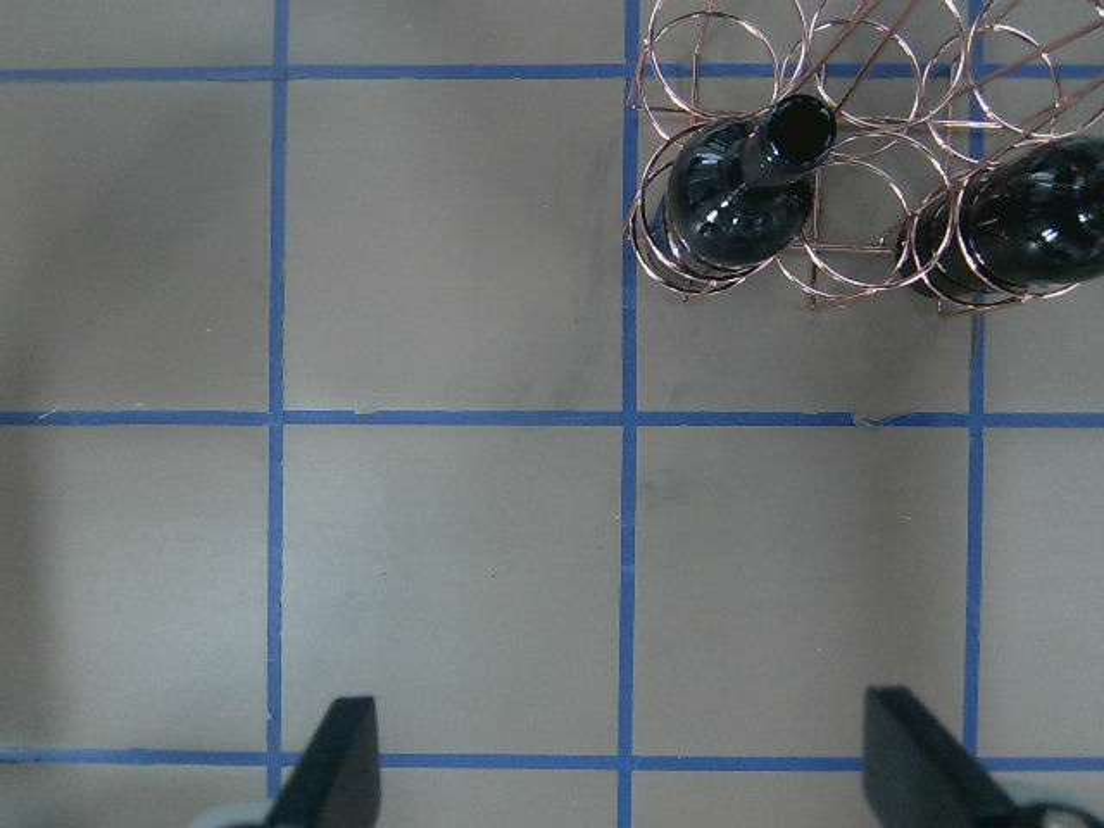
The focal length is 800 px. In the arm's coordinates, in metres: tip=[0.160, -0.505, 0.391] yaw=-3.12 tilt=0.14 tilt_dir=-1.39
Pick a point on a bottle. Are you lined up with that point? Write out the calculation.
Bottle: at (1032, 211)
Going straight down, the gripper lands at: (588, 521)
Offset right in the picture: about 0.217 m
Offset up in the picture: about 0.163 m
Picture right, in the arm's axes = (cos(yaw), sin(yaw)) = (cos(-3.12), sin(-3.12)) = (-1.000, -0.022)
Picture up, in the arm's axes = (-sin(yaw), cos(yaw)) = (0.022, -1.000)
Move = offset right * picture right + offset up * picture up = 0.217 * (-1.000, -0.022) + 0.163 * (0.022, -1.000) = (-0.213, -0.168) m
New position = tip + move = (0.160, -0.505) + (-0.213, -0.168) = (-0.053, -0.673) m
Length of the move = sqrt((-0.213)^2 + (-0.168)^2) = 0.271 m
Lined up (within 0.02 m)? 0.271 >= 0.02, so no
